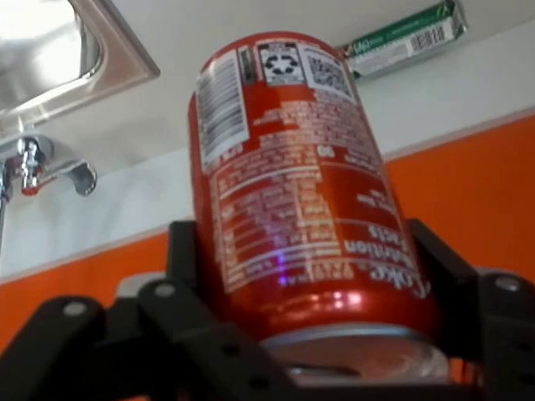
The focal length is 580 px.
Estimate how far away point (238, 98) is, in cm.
16.3
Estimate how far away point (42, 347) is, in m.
0.10
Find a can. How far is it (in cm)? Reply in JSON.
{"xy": [306, 255], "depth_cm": 12.1}
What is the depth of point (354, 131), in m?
0.15
